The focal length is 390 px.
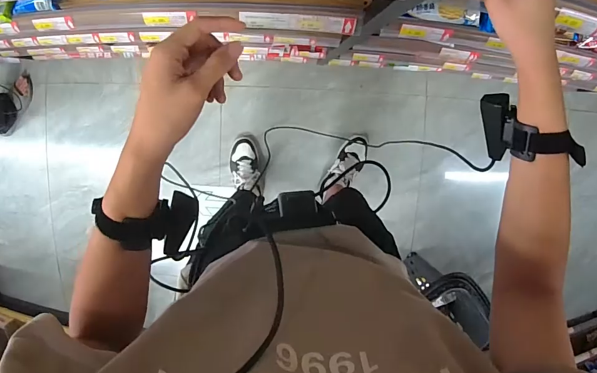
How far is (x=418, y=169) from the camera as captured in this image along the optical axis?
1455 mm

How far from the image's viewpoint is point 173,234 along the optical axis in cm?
40.8

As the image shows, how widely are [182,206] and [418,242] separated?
133.1cm

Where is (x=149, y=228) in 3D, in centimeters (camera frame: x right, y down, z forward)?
(-15.8, 4.8, 38.9)

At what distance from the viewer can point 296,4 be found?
0.55 meters

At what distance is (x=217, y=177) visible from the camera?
4.707ft

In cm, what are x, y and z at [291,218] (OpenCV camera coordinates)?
(-0.9, 4.3, 52.6)

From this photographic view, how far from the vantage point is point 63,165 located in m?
1.46

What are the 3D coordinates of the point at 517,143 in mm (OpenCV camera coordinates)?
(218, -37, 337)

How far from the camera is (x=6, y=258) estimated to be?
4.890 ft

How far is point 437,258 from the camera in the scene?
5.282ft

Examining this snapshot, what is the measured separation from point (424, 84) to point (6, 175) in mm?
1838

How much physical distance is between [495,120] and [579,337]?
1897 millimetres

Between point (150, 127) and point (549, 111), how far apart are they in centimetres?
36.7

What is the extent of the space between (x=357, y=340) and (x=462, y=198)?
1.38 metres

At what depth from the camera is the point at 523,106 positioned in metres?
0.32

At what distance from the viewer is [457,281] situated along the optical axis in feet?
3.73
